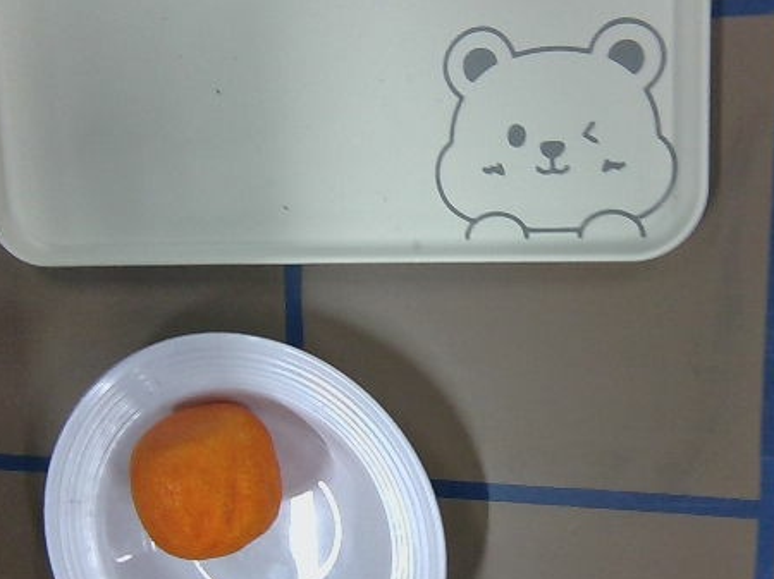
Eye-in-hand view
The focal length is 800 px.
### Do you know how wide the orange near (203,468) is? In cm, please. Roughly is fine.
7 centimetres.

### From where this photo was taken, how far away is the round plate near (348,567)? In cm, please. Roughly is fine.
43 centimetres.

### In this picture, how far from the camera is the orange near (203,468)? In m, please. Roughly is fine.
0.38 metres.

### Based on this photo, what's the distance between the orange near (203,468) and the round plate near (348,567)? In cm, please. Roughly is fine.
10 centimetres.

